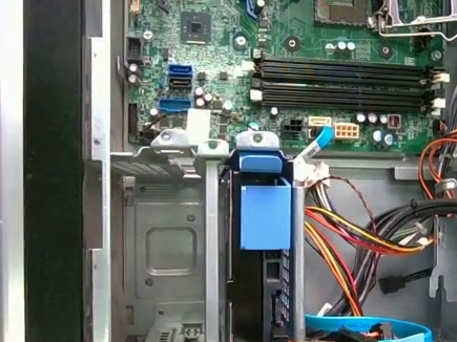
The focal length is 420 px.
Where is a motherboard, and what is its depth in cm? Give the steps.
Location: (252, 38)
Edges: (126, 50), (442, 50)
Size in pixels = 442 − 126 = 316 px
Actual size ≈ 24.7 cm
Distance = focal length × actual size ÷ size in pixels = 420 × 24.7 ÷ 316 = 32.8 cm
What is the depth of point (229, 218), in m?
0.176
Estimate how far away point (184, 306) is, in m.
0.321
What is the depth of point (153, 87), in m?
0.302
